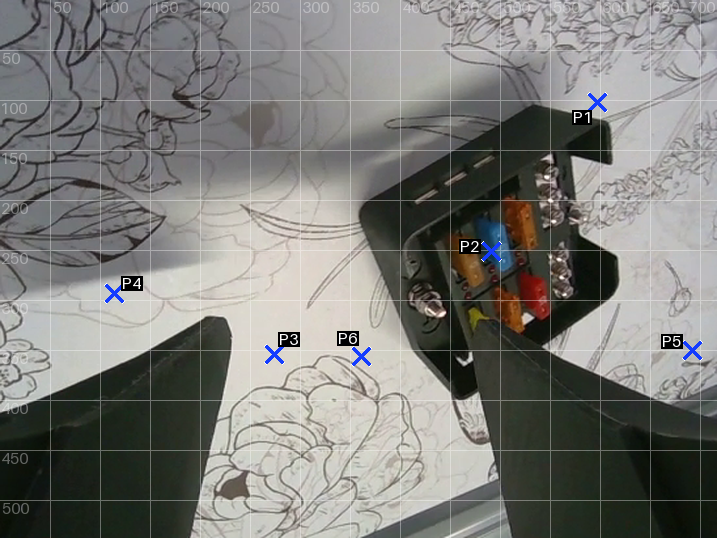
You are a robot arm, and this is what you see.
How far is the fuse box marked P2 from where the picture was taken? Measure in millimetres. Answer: 180 millimeters
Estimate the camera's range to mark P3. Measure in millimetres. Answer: 197 millimeters
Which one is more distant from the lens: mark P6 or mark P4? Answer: Mark P6
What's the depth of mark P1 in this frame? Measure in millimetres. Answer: 214 millimeters
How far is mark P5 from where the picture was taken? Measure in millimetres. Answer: 355 millimeters
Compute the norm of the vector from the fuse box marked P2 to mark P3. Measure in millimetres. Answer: 90 millimeters
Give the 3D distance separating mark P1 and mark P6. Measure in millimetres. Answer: 146 millimeters
